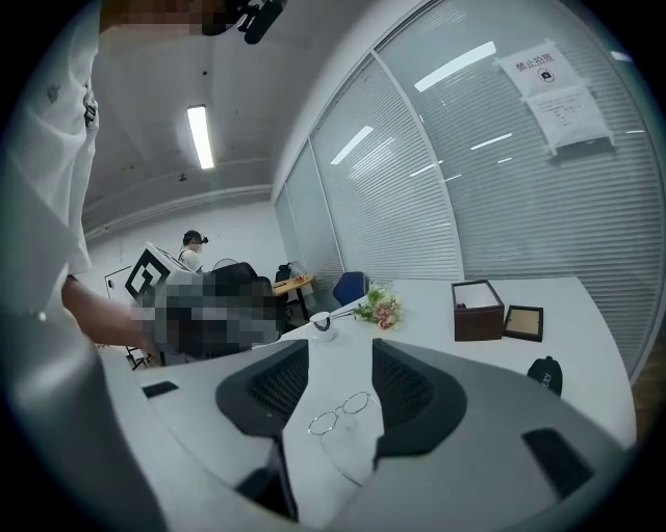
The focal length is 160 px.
What is the true 3D distance from the spot at x=363, y=312 to the spot at x=335, y=394? Use a full sentence. -> Measured point to point, the spot at x=363, y=312 and the spot at x=335, y=394 are 337 mm apart.
Let me know the depth of the spot at x=400, y=207. Use a full sentence. -> The distance from the camera to the spot at x=400, y=207 is 931 mm.
Which one is more in the foreground, the spot at x=363, y=312 or the spot at x=240, y=230? Use a full sentence. -> Comparing the spot at x=363, y=312 with the spot at x=240, y=230, the nearer to the camera is the spot at x=363, y=312.
camera distance: the spot at x=335, y=394 less than the spot at x=334, y=320? -> yes
How far is the spot at x=340, y=292 from where the picture was taken? Use a full sentence. -> From where the picture was taken, the spot at x=340, y=292 is about 1506 mm away.
What's the distance to the spot at x=309, y=131 from the camera position? Use a full sentence. -> The distance from the camera to the spot at x=309, y=131 comes out to 1472 mm.
For the log: distance between the spot at x=334, y=320 and the spot at x=240, y=230? Use a full sentence. -> A straight line from the spot at x=334, y=320 to the spot at x=240, y=230 would be 3566 mm long.
